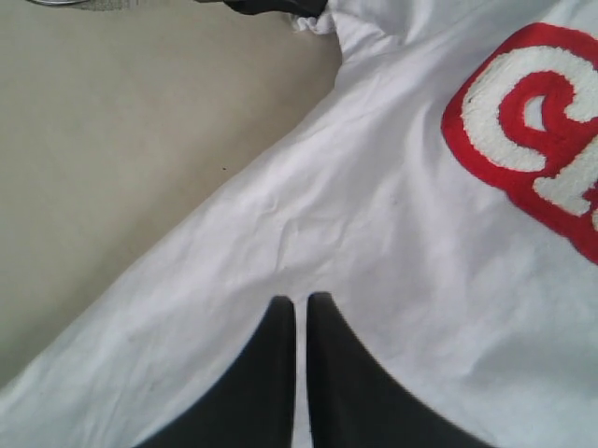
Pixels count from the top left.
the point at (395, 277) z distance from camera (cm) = 24
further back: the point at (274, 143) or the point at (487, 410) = point at (274, 143)
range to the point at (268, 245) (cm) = 27
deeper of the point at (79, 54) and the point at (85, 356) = point at (79, 54)
